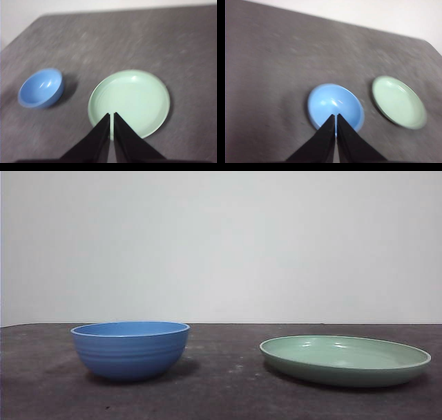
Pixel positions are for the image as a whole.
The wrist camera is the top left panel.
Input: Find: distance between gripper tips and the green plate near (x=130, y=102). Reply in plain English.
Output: Estimated at 11.1 inches.
